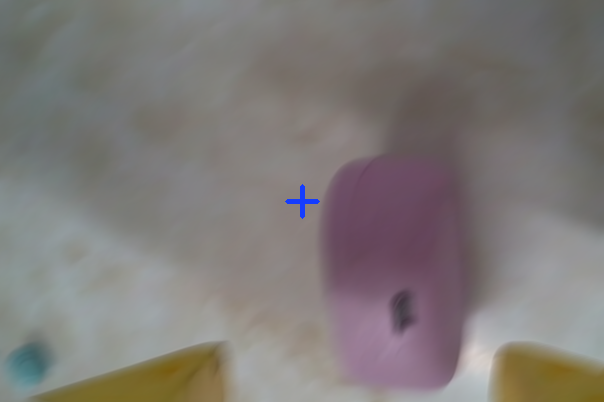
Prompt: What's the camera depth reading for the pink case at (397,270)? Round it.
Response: approx. 4 inches

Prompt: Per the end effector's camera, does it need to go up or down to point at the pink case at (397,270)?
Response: up

